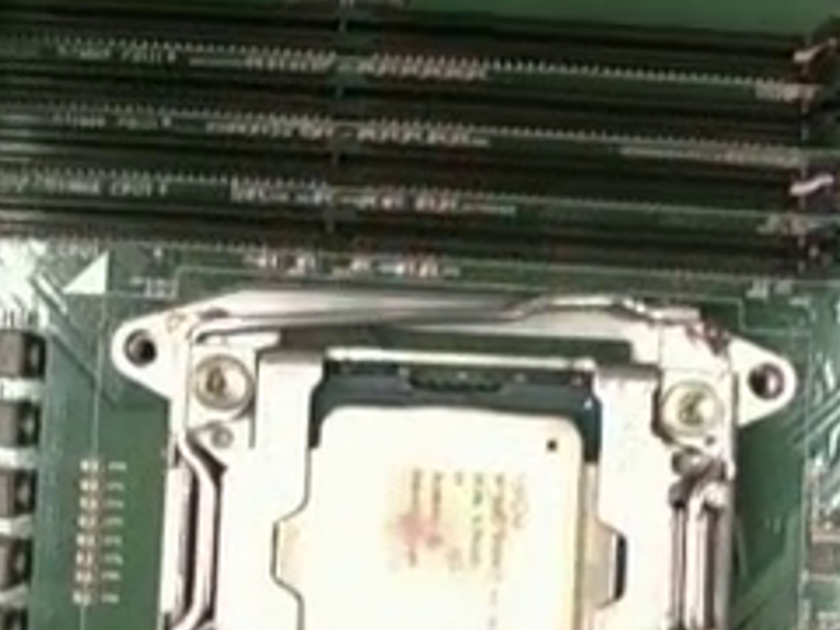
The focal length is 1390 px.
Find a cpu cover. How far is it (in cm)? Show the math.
Position in the image: (253, 537)
Opposite edges: (165, 547), (725, 569)
Span in pixels = √((725 − 165)² + (569 − 547)²) = 560 px
Physical span ≈ 8.2 cm
Distance from the camera = focal length × physical span ÷ span in pixels = 1390 × 8.2 ÷ 560 = 20.4 cm
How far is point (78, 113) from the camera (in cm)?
21.0
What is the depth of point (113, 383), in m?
0.209
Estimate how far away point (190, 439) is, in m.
0.204
